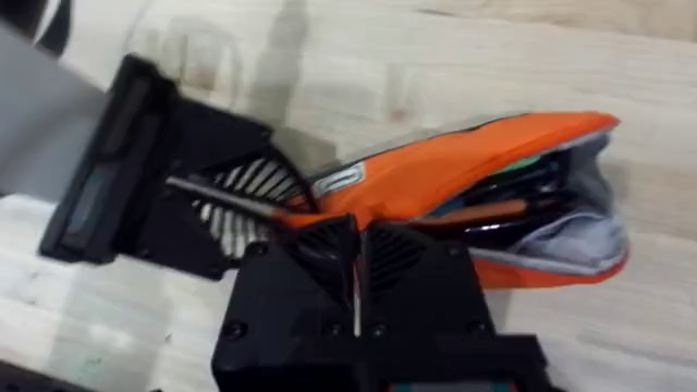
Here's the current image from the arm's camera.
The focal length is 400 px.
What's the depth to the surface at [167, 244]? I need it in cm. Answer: 19.4 cm.
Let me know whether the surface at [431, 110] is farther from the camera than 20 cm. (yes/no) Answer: Yes.
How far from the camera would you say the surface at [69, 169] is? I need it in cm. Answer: 17.7 cm.
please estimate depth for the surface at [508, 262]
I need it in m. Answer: 0.229 m.
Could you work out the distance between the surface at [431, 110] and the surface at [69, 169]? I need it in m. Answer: 0.239 m.
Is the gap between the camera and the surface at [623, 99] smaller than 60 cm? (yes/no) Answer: Yes.
